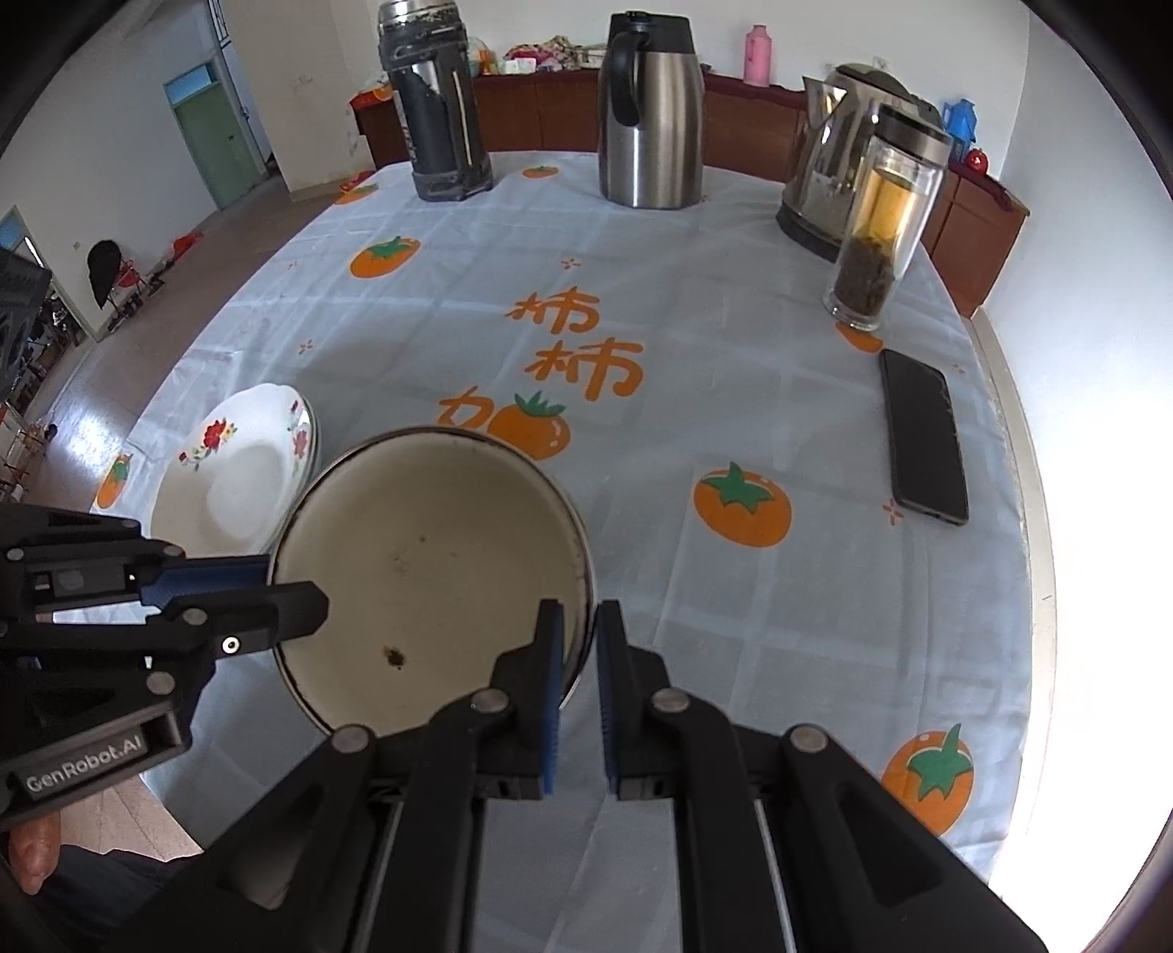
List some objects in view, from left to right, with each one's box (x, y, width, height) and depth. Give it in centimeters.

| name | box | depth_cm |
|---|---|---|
| white floral plate | [150, 383, 168, 173] | 28.2 |
| black smartphone | [879, 349, 90, 176] | 25.8 |

